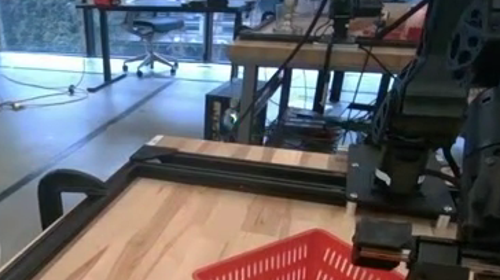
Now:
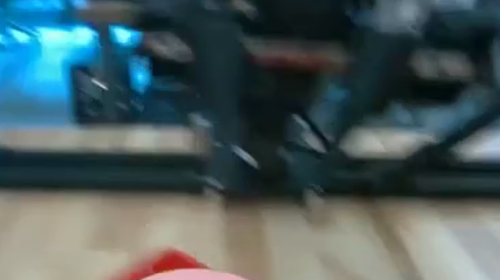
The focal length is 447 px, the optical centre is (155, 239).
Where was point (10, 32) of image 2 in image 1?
[151, 62]
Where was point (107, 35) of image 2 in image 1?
[250, 69]
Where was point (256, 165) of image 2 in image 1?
[389, 183]
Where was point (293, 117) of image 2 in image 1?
[435, 145]
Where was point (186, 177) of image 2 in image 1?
[326, 188]
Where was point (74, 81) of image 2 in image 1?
[209, 110]
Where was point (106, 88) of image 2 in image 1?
[236, 119]
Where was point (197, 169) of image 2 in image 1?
[335, 183]
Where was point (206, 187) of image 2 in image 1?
[346, 198]
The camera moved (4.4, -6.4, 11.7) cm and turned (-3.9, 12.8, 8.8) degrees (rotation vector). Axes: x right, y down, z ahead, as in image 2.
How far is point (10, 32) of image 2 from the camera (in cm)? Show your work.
Same point in image 1: (151, 62)
Lens distortion: small
Corrected for the turn = (151, 62) rotated by (3.9, -12.8, -8.8) degrees = (16, 30)
Shift in x = 16 - 10 = 6 px, too small to triangulate
Estimated depth: about 450.5 cm
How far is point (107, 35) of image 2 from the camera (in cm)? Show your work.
Same point in image 1: (250, 69)
Lens distortion: small
Corrected for the turn = (250, 69) rotated by (3.9, -12.8, -8.8) degrees = (121, 31)
Shift in x = 121 - 107 = 14 px
Pixels from centre = 121 - 155 = -34 px
Depth = (focal length * move right - pixels from centre * move ahead) / shift = (447 * 4.4 - (-34) * 11.7) / 14 = (1966.8 - (-397.8)) / 14 = 2364.6 / 14 = 168.9 cm
